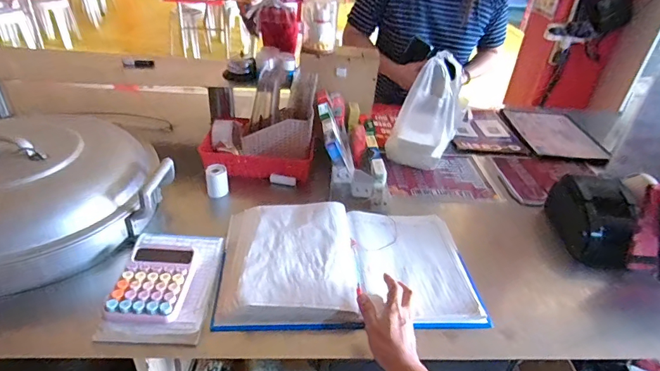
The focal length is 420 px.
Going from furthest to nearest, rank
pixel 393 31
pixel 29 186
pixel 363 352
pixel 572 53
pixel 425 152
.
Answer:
pixel 572 53
pixel 393 31
pixel 425 152
pixel 29 186
pixel 363 352

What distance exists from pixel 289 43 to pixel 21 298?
79.2 cm

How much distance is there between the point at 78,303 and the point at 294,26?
0.776 meters

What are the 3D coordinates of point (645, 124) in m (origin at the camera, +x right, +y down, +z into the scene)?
(0.769, -0.149, 1.023)

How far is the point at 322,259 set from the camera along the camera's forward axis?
2.377ft

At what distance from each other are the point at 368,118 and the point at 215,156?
397 mm

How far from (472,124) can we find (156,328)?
1.080m

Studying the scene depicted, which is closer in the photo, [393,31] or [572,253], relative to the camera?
[572,253]

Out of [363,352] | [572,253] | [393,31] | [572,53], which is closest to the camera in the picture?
[363,352]

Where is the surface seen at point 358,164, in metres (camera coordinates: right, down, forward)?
(0.063, -0.048, 0.946)

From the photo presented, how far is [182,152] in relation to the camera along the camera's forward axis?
92.5cm

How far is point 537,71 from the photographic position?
1997 millimetres

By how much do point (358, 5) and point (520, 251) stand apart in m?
0.997

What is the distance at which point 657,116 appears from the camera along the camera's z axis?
98.6 centimetres

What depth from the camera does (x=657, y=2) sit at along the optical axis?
176.9 centimetres

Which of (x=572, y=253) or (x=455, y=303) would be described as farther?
(x=572, y=253)

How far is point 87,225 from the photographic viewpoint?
0.714 meters

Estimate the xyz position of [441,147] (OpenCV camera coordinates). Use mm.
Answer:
(275, -93, 1035)

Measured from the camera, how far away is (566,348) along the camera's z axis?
26.61 inches

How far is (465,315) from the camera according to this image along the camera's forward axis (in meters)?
0.668

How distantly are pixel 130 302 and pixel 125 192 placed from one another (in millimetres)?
223

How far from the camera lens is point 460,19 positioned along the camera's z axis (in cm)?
134.6
